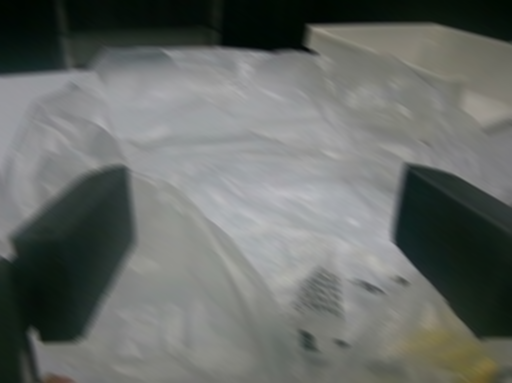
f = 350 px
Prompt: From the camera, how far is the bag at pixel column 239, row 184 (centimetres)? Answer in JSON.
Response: {"value_cm": 27.8}

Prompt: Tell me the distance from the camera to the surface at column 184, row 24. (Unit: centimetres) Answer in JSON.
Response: {"value_cm": 201.4}

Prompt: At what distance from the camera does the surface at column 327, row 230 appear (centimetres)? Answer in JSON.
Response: {"value_cm": 24.8}

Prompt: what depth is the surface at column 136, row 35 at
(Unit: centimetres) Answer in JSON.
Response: {"value_cm": 190.1}

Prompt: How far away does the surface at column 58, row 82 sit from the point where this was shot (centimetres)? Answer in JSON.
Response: {"value_cm": 40.3}

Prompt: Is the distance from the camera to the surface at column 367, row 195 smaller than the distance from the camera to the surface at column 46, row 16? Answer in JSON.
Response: {"value": true}

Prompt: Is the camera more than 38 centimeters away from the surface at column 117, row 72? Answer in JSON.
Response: {"value": false}

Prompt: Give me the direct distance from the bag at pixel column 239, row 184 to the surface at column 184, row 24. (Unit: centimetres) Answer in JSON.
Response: {"value_cm": 203.2}

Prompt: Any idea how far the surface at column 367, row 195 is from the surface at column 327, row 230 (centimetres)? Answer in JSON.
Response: {"value_cm": 6.4}

